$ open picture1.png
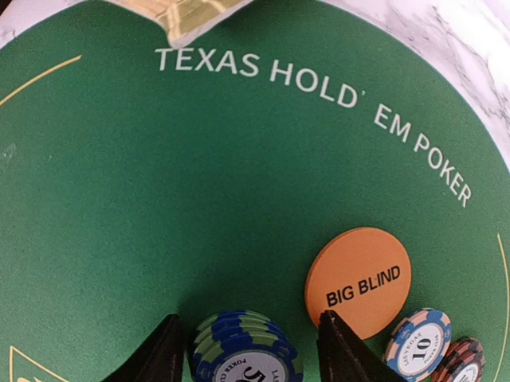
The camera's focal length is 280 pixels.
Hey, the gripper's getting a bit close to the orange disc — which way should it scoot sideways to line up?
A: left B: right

B

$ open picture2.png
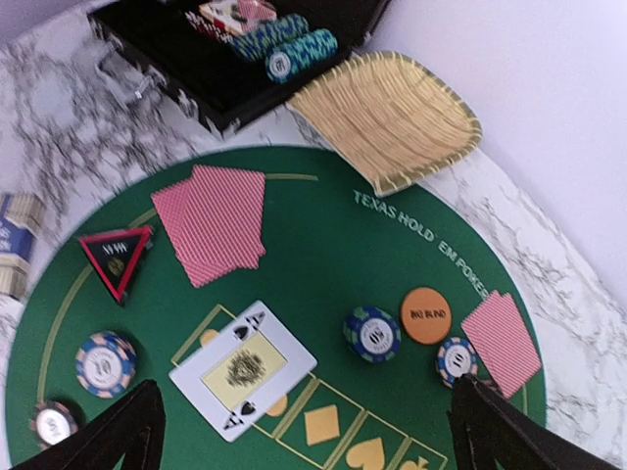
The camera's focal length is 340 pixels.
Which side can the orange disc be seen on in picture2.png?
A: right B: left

A

